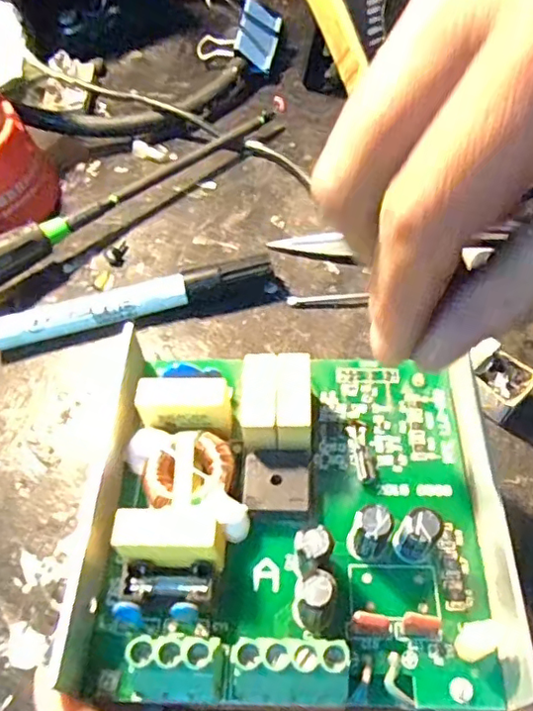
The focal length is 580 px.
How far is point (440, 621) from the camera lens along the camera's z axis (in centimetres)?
14.6

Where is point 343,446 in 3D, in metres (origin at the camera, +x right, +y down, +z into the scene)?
(0.024, 0.029, 0.180)

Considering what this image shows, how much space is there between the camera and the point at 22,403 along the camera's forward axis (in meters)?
0.271

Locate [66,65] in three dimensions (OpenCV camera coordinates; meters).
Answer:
(-0.136, -0.196, 0.415)

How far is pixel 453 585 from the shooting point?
0.499 ft

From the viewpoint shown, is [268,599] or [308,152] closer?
[268,599]

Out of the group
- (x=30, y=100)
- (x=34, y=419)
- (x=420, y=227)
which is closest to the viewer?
(x=420, y=227)

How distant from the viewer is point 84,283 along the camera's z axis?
1.023ft

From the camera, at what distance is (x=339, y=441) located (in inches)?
7.15

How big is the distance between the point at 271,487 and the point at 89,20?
41.8 centimetres

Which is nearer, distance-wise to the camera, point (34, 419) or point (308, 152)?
point (34, 419)

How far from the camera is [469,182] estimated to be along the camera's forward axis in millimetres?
112

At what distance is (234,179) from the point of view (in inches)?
13.83

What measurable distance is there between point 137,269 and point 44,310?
2.13 inches

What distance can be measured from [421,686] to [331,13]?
30.5cm

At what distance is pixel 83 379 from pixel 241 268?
0.092 m

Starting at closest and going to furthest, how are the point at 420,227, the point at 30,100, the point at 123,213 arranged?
the point at 420,227
the point at 123,213
the point at 30,100

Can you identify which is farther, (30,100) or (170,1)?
(170,1)

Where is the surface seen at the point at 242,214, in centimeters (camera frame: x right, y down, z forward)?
(-1.3, -7.9, 33.3)

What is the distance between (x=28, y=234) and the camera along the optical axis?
0.987 feet

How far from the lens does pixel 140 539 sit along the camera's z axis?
144 mm

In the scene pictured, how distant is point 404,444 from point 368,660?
0.214 feet

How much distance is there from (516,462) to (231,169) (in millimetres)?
231
